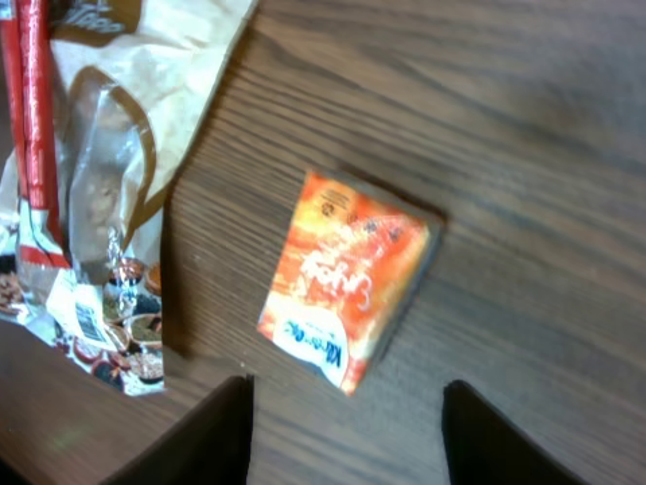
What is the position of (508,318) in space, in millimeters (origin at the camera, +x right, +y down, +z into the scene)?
(71, 29, 161)

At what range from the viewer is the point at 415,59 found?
160 mm

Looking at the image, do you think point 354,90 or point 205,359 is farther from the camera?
point 205,359

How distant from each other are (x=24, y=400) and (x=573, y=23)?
1.336 feet

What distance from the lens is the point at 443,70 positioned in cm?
15.5

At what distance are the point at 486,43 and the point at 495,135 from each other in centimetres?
3.2

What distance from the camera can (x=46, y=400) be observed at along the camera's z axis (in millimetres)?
322

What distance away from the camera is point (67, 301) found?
8.89 inches

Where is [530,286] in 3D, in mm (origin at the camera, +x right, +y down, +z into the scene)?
(77, 16, 155)

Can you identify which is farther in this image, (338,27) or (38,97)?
(38,97)

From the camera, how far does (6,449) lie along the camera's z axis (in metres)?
0.36

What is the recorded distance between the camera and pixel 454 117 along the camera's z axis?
0.16m

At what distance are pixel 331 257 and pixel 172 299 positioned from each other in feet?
0.40

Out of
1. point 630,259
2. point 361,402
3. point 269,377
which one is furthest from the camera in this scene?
point 269,377

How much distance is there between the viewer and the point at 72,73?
19.7 cm

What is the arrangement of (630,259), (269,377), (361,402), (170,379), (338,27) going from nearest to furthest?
(630,259)
(338,27)
(361,402)
(269,377)
(170,379)

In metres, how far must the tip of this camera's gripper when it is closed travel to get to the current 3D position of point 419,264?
0.07

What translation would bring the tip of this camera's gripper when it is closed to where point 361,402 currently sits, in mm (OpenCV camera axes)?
(12, 39, 104)

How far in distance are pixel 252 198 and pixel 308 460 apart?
0.13 meters

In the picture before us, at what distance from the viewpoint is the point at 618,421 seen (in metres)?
0.15

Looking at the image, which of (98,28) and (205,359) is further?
(205,359)

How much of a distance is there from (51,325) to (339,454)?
0.568ft

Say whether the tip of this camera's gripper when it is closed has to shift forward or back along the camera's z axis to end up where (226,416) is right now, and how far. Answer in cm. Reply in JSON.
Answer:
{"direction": "back", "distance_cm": 1.9}

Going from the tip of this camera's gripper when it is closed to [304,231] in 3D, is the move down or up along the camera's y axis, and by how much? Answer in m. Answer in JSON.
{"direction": "up", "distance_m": 0.039}

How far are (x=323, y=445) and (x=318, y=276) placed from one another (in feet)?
0.33

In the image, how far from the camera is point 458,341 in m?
0.17

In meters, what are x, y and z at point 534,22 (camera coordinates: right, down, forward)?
(0.071, -0.073, 0.139)
